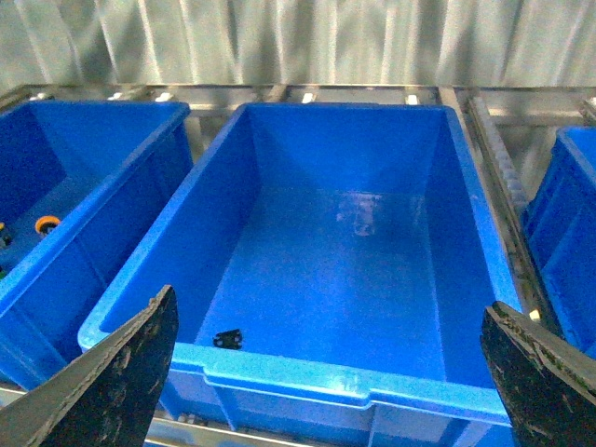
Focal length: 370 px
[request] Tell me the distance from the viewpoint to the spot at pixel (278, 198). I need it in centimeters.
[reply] 74.4 cm
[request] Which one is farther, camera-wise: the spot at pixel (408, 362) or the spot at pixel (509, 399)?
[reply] the spot at pixel (408, 362)
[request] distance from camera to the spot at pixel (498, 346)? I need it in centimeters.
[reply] 8.9 cm
